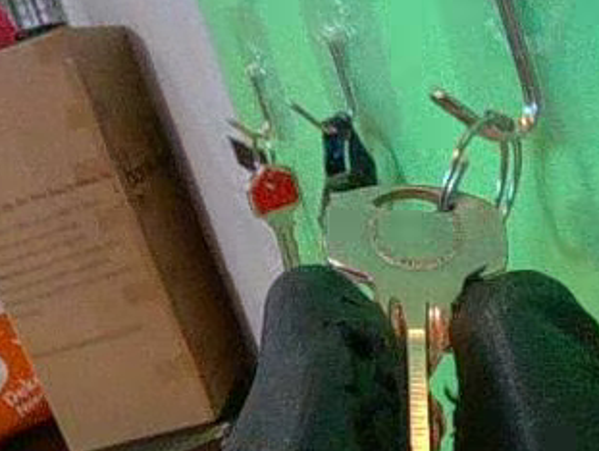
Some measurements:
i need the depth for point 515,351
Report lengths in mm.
77 mm.
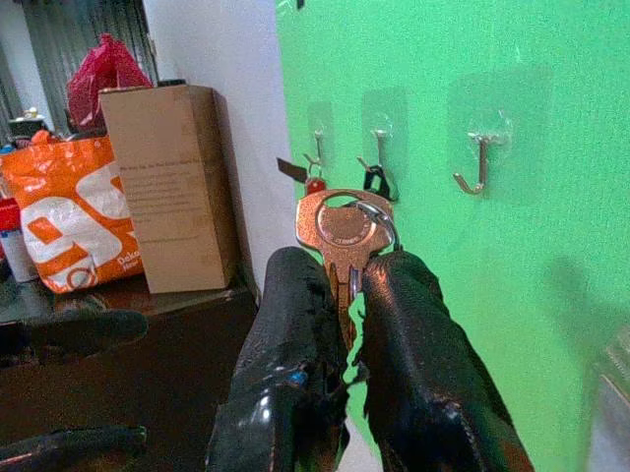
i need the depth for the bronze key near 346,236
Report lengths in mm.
104 mm.
